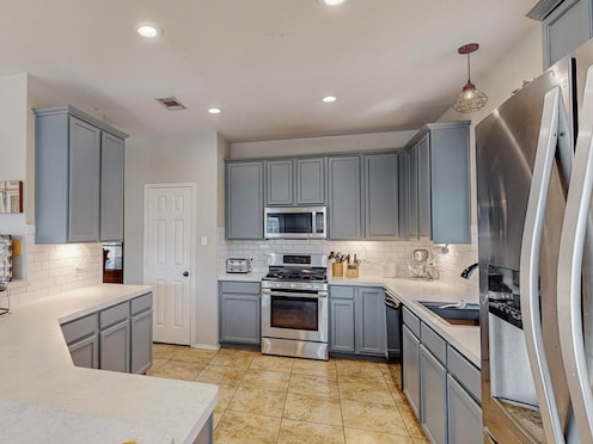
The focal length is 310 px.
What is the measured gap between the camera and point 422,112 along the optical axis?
3.37m

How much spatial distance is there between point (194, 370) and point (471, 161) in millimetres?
3409

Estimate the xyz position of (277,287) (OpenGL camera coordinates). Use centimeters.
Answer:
(-21, -77, -363)

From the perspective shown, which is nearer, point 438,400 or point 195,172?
point 438,400

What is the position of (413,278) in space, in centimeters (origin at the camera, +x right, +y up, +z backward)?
(136, -66, -353)

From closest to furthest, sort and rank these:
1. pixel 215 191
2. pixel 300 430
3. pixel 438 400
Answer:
pixel 438 400, pixel 300 430, pixel 215 191

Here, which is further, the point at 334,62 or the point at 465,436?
the point at 334,62

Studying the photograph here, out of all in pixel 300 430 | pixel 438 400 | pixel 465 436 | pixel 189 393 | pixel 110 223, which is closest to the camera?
pixel 189 393

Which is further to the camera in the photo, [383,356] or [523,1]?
[383,356]

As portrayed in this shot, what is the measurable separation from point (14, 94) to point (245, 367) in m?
3.20

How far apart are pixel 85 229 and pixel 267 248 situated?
81.8 inches

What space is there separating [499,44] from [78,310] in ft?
11.5

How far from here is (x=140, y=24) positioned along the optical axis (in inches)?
76.4

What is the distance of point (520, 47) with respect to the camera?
2.06 meters

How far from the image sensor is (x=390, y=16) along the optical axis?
1.84m

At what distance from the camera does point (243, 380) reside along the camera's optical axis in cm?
304

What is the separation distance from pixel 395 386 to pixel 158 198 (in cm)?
355

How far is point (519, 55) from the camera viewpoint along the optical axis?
207 cm

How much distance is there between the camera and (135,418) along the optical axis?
92 cm

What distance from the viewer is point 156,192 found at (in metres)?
4.15

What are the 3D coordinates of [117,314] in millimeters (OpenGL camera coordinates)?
(-1512, -789, -2687)

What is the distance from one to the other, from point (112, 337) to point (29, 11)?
7.55 feet

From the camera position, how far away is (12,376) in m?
1.20
